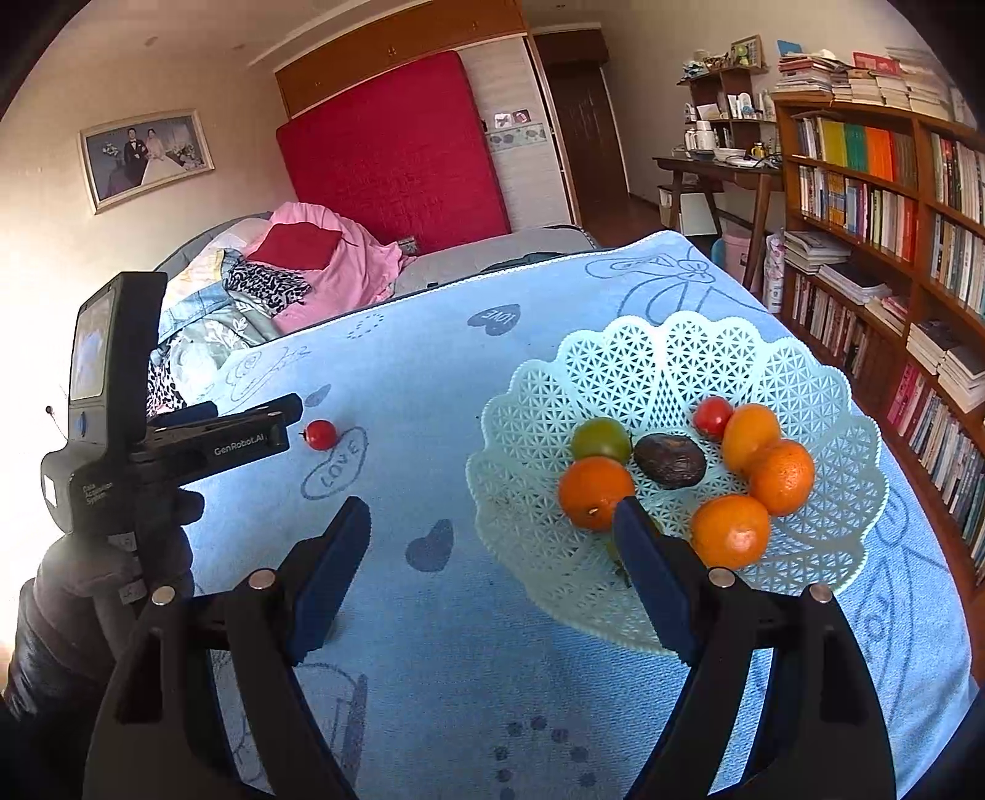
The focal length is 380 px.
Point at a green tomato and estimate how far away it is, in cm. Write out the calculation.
Pixel: (602, 437)
Opposite edges: (571, 437), (630, 442)
Size in the image = sqrt((630 - 571)**2 + (442 - 437)**2) = 59 px
True size ~ 3.4 cm
Depth = focal length * true size / size in the image = 380 * 3.4 / 59 = 21.9 cm
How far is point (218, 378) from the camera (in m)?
0.54
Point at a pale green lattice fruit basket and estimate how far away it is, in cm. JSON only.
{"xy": [678, 364], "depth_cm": 23.8}
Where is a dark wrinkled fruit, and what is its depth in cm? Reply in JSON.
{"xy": [670, 461], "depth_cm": 18.0}
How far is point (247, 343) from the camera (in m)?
0.98
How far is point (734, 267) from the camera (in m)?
1.73
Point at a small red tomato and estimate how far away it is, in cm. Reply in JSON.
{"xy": [713, 416], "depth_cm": 20.2}
